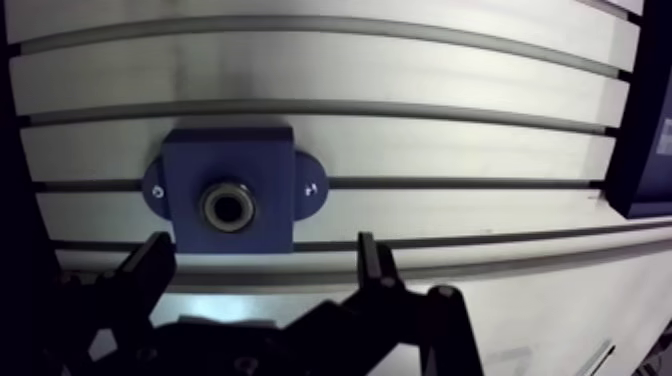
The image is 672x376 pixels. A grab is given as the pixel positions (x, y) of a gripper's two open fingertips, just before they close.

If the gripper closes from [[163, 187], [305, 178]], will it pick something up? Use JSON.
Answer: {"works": true}

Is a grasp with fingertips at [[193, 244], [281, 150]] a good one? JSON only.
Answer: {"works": false, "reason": "finger_hits_object"}

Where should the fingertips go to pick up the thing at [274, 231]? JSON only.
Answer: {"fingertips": [[163, 188], [305, 187]]}

